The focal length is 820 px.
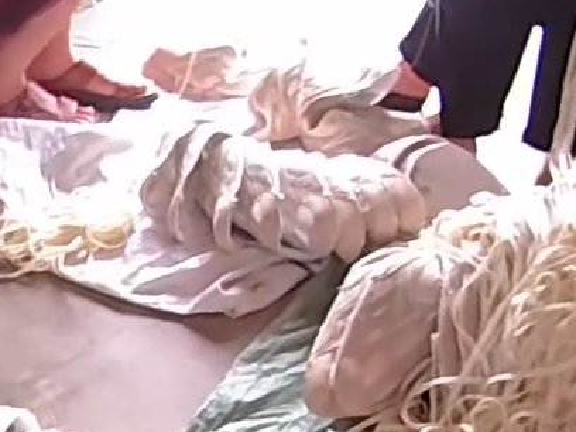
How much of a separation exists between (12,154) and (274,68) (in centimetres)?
52.8

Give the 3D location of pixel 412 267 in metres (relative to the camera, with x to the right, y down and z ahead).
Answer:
(0.162, 0.068, 1.112)

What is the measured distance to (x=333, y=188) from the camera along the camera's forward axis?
4.319ft

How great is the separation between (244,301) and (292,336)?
9.0cm

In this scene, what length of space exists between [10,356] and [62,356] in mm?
77

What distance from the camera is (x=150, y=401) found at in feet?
3.667

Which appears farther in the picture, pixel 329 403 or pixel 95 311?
pixel 95 311

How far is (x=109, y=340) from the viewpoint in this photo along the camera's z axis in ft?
3.818

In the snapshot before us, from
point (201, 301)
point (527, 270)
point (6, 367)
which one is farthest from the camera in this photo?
point (201, 301)

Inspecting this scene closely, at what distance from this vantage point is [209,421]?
1102 mm

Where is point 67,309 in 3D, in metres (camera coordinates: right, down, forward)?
(-0.340, 0.144, 1.235)

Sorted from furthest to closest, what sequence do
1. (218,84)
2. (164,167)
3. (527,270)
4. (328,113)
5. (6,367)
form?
(218,84), (328,113), (164,167), (6,367), (527,270)

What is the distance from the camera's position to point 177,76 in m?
1.744

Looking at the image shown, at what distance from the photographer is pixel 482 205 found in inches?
43.67

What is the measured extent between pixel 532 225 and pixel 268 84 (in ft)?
2.317

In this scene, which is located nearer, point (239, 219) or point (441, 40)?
point (239, 219)

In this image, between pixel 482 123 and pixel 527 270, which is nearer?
pixel 527 270

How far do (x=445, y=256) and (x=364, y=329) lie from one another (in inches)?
5.54

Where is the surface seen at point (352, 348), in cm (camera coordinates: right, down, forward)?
(8.0, 17.0, 107.5)

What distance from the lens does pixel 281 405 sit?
115.1 centimetres

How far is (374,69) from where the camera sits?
5.254ft

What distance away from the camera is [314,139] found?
1.605 m

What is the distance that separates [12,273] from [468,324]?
0.695 meters
